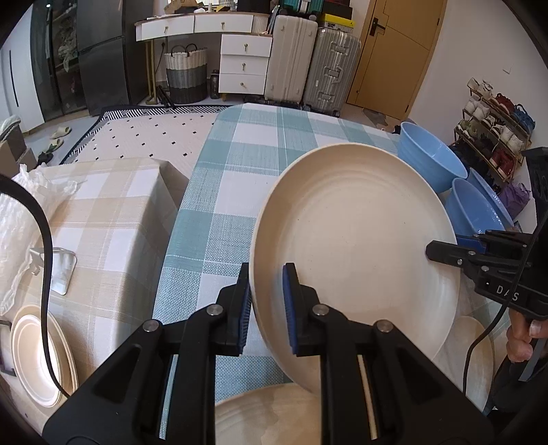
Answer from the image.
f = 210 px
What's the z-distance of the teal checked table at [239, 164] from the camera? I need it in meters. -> 0.355 m
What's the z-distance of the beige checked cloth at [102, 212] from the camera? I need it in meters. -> 0.364 m
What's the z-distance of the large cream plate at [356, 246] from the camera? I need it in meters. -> 0.168 m
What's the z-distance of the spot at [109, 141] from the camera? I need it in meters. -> 1.305 m
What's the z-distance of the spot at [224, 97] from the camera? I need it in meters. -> 1.850 m
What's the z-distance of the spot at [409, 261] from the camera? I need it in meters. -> 0.170 m
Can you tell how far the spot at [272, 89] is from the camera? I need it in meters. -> 1.722 m
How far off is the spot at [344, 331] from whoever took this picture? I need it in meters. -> 0.064 m
